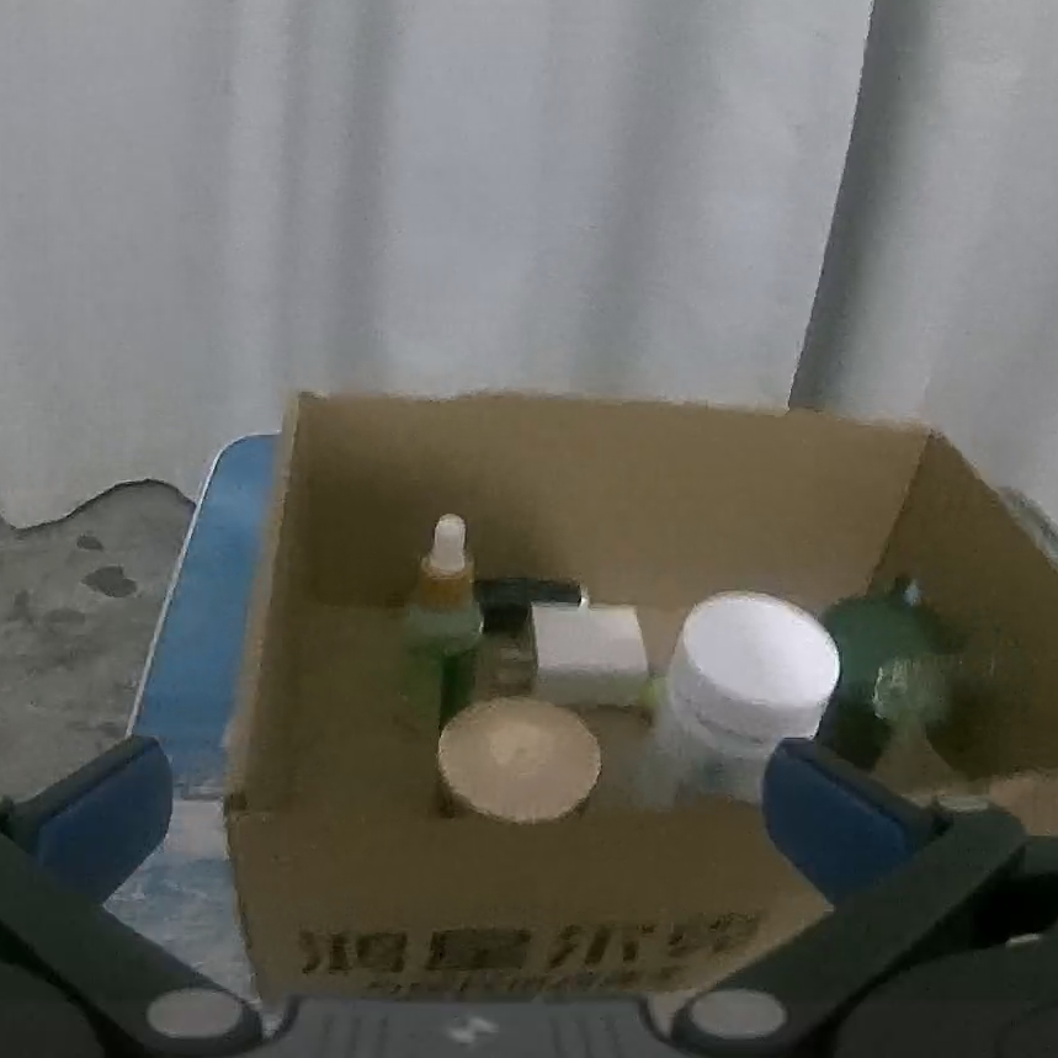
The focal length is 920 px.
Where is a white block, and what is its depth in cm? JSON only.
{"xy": [588, 657], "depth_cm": 40.6}
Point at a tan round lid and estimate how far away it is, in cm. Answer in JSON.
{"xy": [519, 756], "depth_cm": 32.2}
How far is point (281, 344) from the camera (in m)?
1.16
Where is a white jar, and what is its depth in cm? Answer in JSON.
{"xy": [750, 670], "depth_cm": 28.5}
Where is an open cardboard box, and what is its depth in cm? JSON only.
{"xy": [495, 923], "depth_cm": 24.8}
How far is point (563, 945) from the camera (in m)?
0.26
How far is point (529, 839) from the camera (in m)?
0.23
